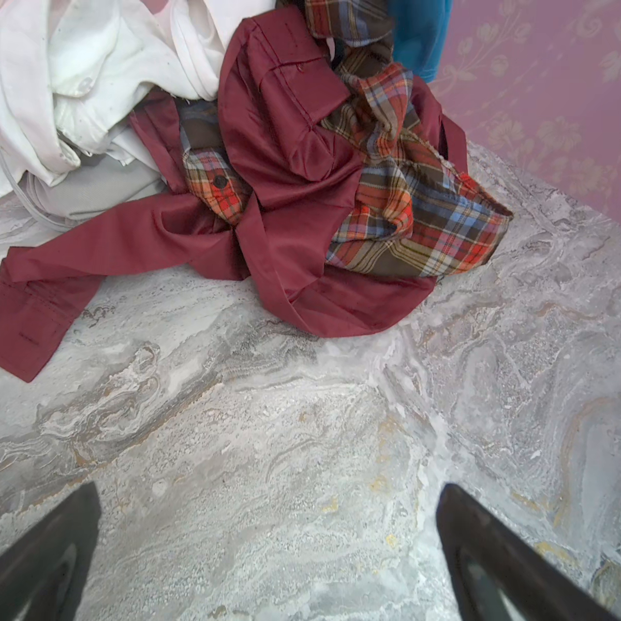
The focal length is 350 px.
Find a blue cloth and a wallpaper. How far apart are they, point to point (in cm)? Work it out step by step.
Blue cloth: at (414, 44), depth ≈ 31.8 cm
Wallpaper: at (615, 93), depth ≈ 42.5 cm
Offset across the image ≈ 29.1 cm
Depth offset = 42.5 - 31.8 = 10.7 cm
Straight-line distance = sqrt(offset across the image^2 + depth offset^2) = sqrt(29.1^2 + 10.7^2) = 31.0 cm
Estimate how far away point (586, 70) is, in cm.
43.1
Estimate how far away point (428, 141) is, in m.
0.324
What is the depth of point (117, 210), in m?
0.298
